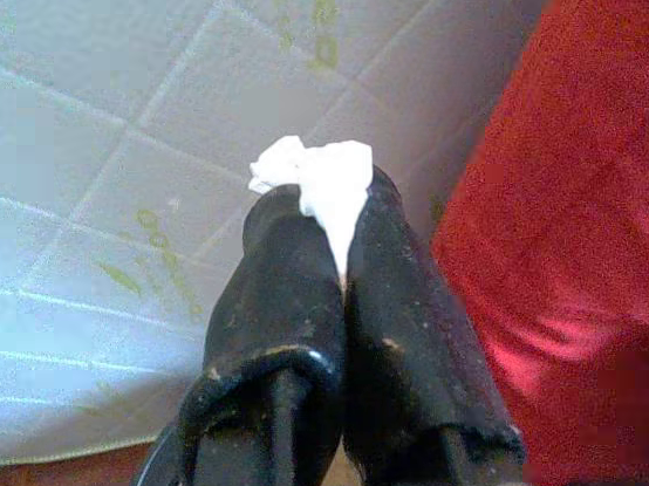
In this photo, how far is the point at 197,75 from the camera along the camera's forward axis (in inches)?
10.62

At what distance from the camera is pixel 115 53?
250 millimetres

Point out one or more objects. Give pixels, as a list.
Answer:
- crumpled white tissue [311, 173]

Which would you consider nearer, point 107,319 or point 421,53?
point 421,53

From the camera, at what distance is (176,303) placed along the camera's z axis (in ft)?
1.44

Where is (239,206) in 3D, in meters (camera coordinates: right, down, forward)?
(-0.065, -0.027, 0.358)

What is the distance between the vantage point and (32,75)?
9.83 inches

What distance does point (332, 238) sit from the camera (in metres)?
0.07

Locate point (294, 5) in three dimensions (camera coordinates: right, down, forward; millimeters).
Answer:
(-16, -126, 251)

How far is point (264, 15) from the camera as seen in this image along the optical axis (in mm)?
252

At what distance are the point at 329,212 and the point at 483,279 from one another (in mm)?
270

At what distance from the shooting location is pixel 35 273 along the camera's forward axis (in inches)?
14.60

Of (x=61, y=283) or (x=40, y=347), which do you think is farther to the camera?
(x=40, y=347)

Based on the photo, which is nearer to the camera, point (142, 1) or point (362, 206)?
point (362, 206)

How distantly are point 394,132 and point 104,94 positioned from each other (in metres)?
0.19

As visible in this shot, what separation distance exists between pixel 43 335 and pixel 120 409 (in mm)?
209

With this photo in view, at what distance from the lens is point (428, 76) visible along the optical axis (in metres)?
0.30

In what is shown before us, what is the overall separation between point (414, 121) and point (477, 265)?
0.11 m
